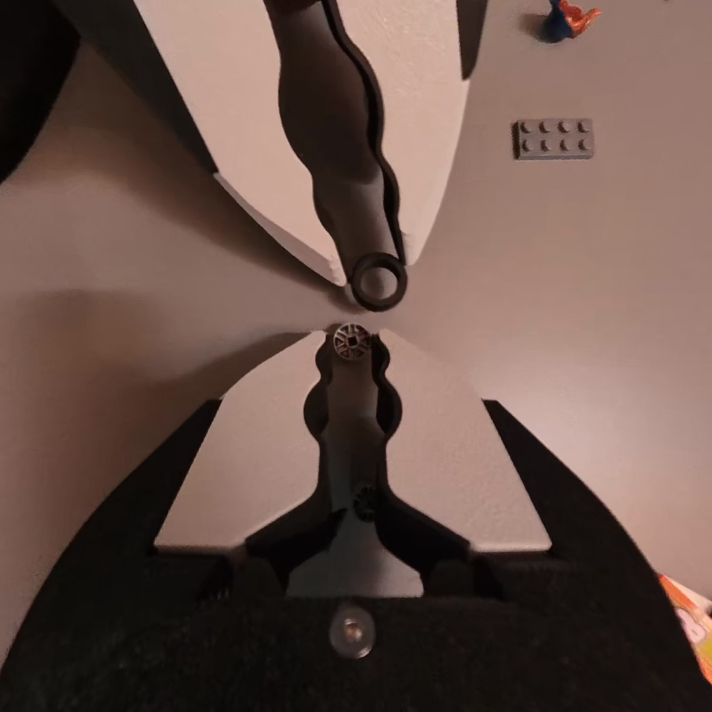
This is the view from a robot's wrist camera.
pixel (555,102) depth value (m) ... 0.17
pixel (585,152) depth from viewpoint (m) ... 0.16
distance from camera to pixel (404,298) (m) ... 0.16
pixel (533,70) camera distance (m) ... 0.17
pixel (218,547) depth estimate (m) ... 0.06
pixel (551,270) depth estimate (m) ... 0.16
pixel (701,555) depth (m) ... 0.15
